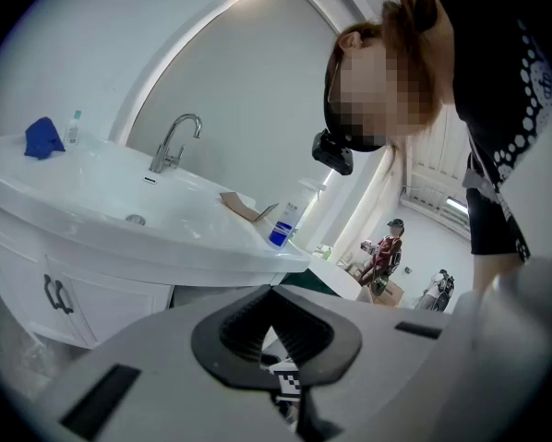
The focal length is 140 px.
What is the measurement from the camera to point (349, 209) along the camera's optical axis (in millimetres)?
1985

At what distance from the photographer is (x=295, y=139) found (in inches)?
38.33

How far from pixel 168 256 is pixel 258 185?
86.9cm

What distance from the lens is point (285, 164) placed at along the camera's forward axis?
1037 millimetres

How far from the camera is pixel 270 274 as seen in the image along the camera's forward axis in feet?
1.37

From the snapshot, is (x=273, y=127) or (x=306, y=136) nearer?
(x=273, y=127)

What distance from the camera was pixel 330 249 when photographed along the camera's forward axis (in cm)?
209.2

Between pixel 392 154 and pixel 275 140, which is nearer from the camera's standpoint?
pixel 275 140

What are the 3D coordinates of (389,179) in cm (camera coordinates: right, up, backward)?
(246.7, 89.3, -251.2)

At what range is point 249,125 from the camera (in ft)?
2.46

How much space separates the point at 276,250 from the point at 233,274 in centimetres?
15.2

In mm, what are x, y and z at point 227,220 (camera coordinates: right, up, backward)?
(-177, 3, -491)

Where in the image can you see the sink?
[135,208]

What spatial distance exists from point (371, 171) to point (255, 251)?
2370 millimetres

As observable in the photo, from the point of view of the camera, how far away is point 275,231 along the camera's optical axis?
0.44 m

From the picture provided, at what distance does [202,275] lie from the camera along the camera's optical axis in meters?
0.29

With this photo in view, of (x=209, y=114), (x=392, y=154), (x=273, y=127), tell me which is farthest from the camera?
(x=392, y=154)

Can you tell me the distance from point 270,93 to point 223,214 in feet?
2.71
